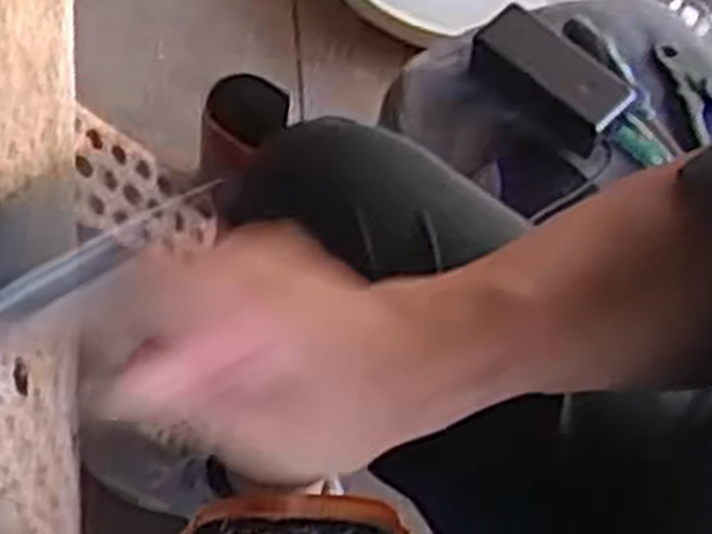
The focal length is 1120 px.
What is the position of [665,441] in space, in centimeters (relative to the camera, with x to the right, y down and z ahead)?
(14.9, 8.4, 55.2)

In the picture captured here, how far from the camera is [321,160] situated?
1.971ft

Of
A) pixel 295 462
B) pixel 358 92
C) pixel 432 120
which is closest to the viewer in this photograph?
pixel 295 462

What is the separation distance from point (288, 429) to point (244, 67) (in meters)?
0.941

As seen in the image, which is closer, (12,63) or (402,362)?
(402,362)

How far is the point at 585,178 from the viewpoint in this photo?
34.45 inches

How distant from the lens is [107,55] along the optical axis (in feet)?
3.998

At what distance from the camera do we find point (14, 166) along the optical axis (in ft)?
1.709

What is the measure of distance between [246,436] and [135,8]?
985 millimetres

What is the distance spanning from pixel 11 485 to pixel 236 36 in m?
0.896

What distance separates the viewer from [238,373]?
349mm

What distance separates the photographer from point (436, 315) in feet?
1.375

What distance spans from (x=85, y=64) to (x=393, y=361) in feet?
2.962

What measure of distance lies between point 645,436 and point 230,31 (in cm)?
83.6

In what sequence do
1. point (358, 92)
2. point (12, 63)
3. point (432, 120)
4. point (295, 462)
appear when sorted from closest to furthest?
point (295, 462) < point (12, 63) < point (432, 120) < point (358, 92)

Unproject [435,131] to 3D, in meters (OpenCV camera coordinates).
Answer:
(0.063, -0.109, 0.898)

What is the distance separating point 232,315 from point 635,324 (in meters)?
0.173

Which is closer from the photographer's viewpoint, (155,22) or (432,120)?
(432,120)

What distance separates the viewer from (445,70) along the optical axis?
0.920 meters

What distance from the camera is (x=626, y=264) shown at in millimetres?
451

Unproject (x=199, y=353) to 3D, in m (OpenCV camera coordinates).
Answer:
(-0.049, 0.027, 0.346)

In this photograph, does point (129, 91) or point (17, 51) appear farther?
point (129, 91)

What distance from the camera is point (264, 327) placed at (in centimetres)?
35.6
